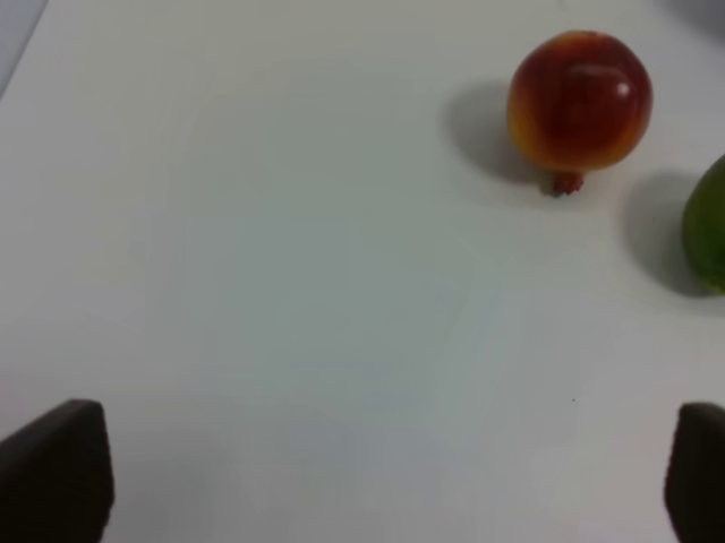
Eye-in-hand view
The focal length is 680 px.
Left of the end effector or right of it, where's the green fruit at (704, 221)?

right

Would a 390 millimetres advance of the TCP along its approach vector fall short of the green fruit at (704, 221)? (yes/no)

No

